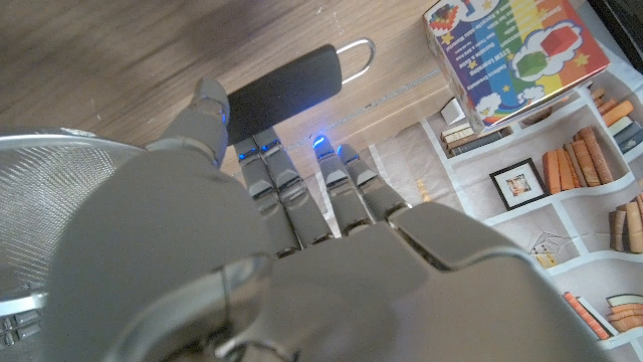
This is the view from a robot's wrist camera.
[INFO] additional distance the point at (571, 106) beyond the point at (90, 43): 343 millimetres
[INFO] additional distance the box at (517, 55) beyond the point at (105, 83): 41 millimetres
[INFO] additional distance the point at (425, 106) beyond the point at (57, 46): 406 millimetres
